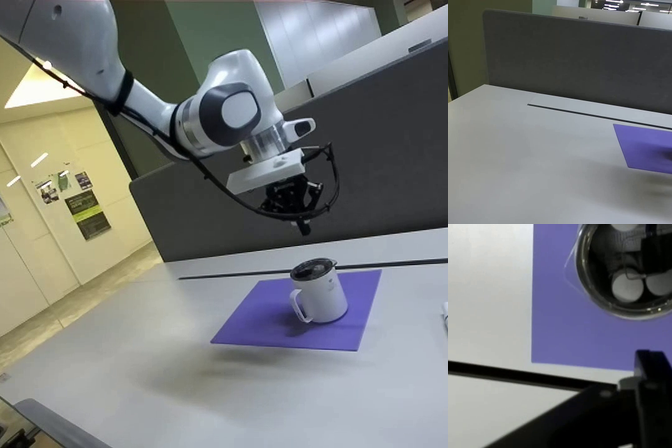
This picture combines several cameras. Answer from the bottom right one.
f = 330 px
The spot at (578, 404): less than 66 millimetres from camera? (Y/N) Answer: N
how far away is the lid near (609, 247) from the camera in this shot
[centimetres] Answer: 21
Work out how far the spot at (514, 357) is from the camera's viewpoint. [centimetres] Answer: 36
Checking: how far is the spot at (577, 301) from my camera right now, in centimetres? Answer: 32
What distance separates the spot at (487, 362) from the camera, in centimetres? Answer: 37
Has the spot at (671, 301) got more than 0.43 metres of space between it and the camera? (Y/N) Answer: N
